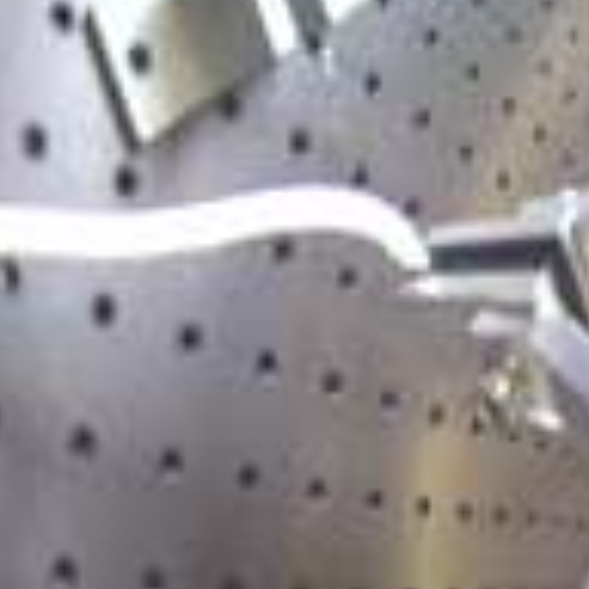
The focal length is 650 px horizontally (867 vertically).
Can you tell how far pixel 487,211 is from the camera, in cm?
23.5 centimetres.

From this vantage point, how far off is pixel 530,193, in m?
0.253 metres.

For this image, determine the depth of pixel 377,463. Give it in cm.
20.2 centimetres.

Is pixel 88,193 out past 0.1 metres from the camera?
Yep.

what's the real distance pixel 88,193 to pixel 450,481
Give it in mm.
147 millimetres.

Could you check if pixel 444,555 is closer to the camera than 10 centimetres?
Nope.

